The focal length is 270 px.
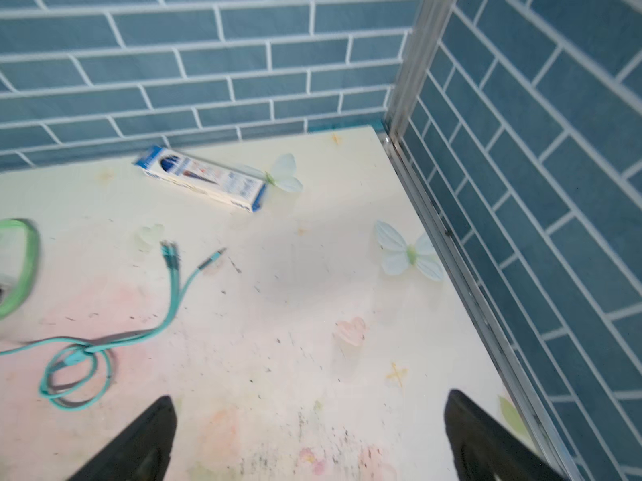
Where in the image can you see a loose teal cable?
(81, 358)

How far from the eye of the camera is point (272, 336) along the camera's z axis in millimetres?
314

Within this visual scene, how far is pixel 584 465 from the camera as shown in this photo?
1.016ft

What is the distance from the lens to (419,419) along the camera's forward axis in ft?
0.949

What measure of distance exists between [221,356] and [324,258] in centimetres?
17.2

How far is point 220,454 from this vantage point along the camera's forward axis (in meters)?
0.253

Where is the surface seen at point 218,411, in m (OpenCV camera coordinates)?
(-0.107, 0.167, 0.271)

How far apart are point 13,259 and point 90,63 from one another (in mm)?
257

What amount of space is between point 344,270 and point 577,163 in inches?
10.05

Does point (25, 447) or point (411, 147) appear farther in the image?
point (411, 147)

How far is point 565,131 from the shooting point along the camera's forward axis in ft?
0.930

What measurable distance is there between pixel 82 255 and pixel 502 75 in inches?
22.20

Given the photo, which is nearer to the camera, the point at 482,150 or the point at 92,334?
the point at 92,334

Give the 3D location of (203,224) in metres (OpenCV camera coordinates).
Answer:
(-0.169, -0.021, 0.380)

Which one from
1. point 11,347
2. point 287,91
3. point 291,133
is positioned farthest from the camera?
point 291,133

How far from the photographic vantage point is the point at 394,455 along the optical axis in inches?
10.65

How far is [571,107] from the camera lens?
27.6cm

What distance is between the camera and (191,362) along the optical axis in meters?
0.290
